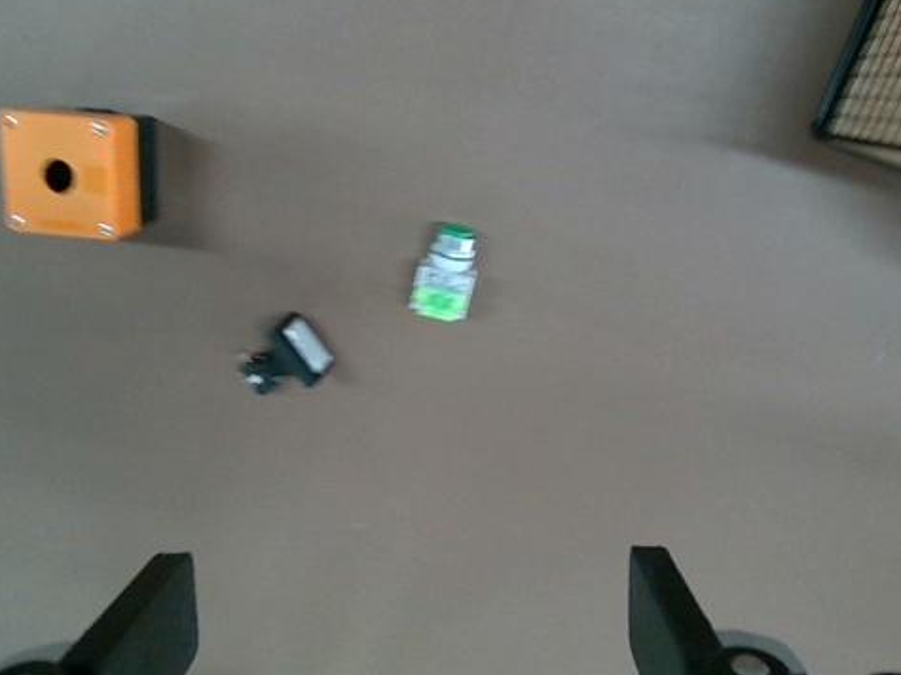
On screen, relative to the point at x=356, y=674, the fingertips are higher.
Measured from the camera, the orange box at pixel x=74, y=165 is 460 mm away.
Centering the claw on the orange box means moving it 235 mm to the left and 113 mm up.
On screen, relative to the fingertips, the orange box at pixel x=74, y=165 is higher.
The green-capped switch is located 349 mm from the end effector's fingertips.
